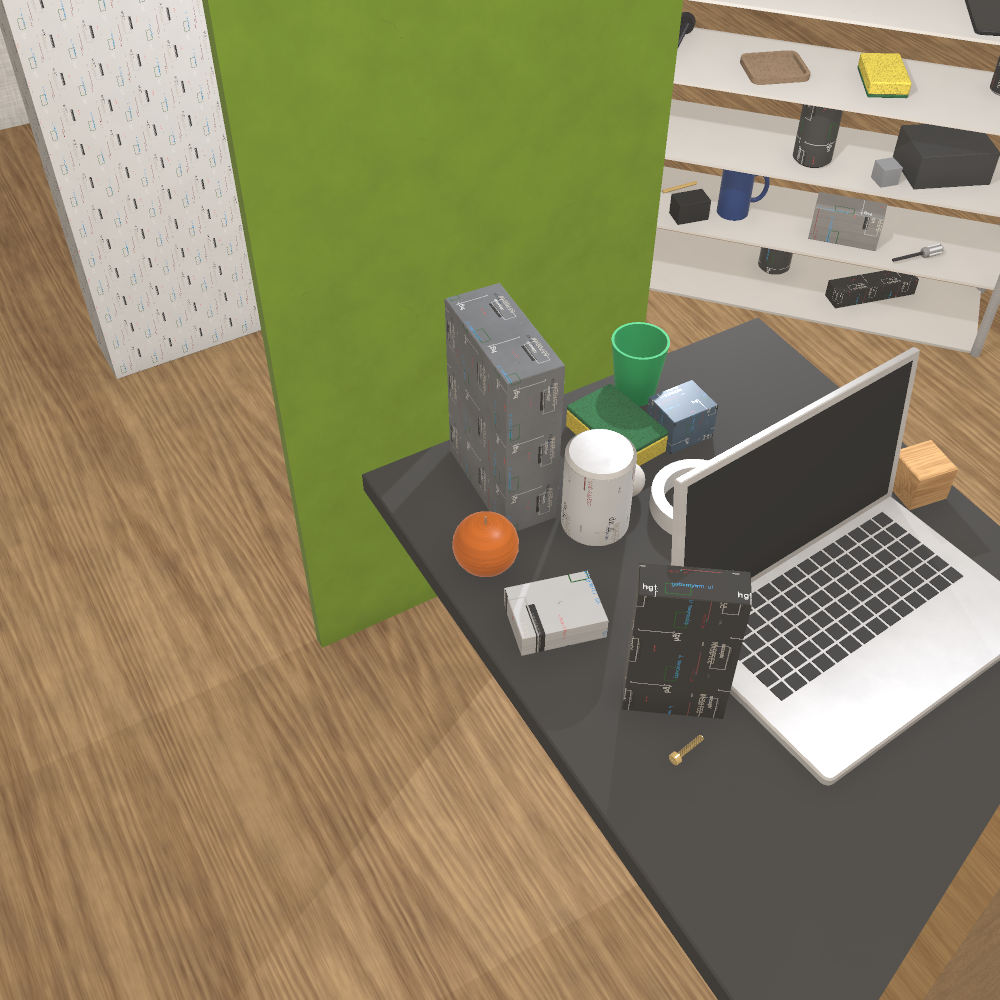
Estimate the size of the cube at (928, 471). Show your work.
Real size ~ 6.4 cm
Edge pixels: (894, 483), (952, 464)
Apparent size = sqrt((952 - 894)**2 + (483 - 464)**2) = 61 px
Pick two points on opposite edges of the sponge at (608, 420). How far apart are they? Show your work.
Real size ~ 11.0 cm
Edge pixels: (581, 398), (652, 457)
Apparent size = sqrt((652 - 581)**2 + (457 - 398)**2) = 92 px
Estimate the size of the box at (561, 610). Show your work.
Real size ~ 9.4 cm
Edge pixels: (510, 622), (600, 602)
Apparent size = sqrt((600 - 510)**2 + (622 - 602)**2) = 92 px
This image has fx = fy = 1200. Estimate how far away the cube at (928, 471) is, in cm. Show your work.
Depth = focal length * real size / apparent size = 1200 * 6.4 / 61 = 125.9 cm
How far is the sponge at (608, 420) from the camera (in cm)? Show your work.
Depth = focal length * real size / apparent size = 1200 * 11.0 / 92 = 143.5 cm
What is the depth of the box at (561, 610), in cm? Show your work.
Depth = focal length * real size / apparent size = 1200 * 9.4 / 92 = 122.6 cm
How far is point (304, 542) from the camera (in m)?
1.76
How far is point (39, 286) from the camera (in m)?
2.60
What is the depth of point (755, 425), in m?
1.42
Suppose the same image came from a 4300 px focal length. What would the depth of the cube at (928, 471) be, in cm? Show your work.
Depth = focal length * real size / apparent size = 4300 * 6.4 / 61 = 451.1 cm
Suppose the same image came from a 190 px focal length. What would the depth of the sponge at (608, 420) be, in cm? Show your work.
Depth = focal length * real size / apparent size = 190 * 11.0 / 92 = 22.7 cm
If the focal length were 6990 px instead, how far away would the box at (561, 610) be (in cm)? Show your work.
Depth = focal length * real size / apparent size = 6990 * 9.4 / 92 = 714.2 cm
